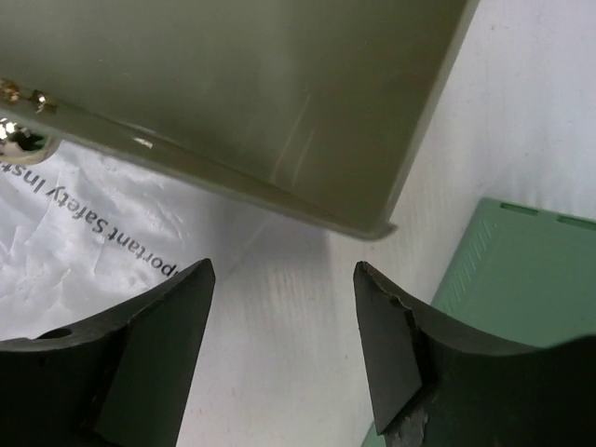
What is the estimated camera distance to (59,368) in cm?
5.5

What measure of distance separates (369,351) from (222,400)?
4.72 inches

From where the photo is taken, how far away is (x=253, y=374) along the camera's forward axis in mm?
206

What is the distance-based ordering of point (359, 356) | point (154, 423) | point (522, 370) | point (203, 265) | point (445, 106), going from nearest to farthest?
point (522, 370) → point (154, 423) → point (203, 265) → point (445, 106) → point (359, 356)

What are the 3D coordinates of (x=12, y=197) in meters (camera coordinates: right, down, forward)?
(-0.125, -0.014, 0.158)

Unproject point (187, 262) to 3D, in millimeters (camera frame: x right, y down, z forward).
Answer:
(-55, 17, 182)

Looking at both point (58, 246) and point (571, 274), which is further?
point (58, 246)

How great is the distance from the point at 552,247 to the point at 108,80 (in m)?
0.202

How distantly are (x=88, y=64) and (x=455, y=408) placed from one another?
0.576ft

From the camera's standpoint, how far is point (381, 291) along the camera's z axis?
109mm

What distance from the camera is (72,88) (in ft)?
0.495

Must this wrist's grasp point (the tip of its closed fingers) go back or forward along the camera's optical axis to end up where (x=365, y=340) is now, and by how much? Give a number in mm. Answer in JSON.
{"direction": "back", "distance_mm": 19}

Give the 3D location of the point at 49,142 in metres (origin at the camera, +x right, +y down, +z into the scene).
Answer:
(-0.078, -0.027, 0.113)

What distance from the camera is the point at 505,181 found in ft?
0.672

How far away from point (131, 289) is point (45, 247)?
0.043m

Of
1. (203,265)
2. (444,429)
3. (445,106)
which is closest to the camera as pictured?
(444,429)

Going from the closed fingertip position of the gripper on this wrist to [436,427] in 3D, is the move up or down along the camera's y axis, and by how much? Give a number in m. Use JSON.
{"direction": "down", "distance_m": 0.022}

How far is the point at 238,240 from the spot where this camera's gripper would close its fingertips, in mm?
45

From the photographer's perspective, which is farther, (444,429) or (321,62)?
(321,62)

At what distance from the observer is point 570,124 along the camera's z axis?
0.203m

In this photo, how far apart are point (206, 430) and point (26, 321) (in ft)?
0.366

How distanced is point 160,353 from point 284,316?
0.359ft

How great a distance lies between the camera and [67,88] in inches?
5.93

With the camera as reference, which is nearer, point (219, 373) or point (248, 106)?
point (248, 106)

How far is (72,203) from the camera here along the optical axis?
0.541 feet

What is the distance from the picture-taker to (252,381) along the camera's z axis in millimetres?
207

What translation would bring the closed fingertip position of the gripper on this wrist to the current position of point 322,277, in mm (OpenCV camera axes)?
(20, 10, 50)
